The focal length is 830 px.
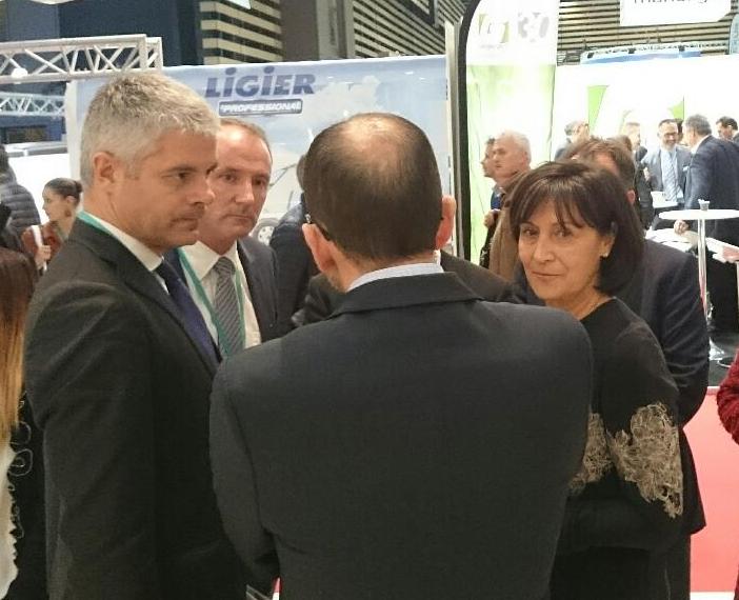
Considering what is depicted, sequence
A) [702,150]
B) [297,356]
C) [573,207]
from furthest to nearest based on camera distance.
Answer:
[702,150]
[573,207]
[297,356]

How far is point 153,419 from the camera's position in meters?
1.23

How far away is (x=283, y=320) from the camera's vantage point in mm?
2557

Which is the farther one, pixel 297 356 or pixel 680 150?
pixel 680 150

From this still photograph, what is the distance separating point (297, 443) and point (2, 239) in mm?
1956

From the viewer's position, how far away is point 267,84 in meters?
5.41

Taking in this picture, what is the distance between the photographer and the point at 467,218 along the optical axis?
5.21 metres

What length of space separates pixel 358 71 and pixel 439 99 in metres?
0.57

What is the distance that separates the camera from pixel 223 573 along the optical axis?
1346 millimetres

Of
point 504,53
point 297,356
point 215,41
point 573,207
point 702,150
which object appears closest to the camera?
point 297,356

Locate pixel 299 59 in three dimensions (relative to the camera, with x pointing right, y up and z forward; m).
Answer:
(-0.82, 2.82, 9.66)

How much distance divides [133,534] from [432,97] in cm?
436

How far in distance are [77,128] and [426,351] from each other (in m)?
4.96

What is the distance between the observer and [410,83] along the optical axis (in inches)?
205

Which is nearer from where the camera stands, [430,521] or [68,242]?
[430,521]

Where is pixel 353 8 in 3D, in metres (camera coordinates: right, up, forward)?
(-0.20, 3.62, 10.27)

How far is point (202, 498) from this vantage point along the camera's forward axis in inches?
51.6

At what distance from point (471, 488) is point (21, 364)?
39.9 inches

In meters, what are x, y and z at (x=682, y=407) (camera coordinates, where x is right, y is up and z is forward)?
(0.84, -0.29, 2.23)

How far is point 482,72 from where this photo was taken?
5.28 metres

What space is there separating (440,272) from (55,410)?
0.59m

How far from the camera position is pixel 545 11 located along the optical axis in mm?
5379

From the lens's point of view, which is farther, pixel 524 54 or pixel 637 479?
pixel 524 54
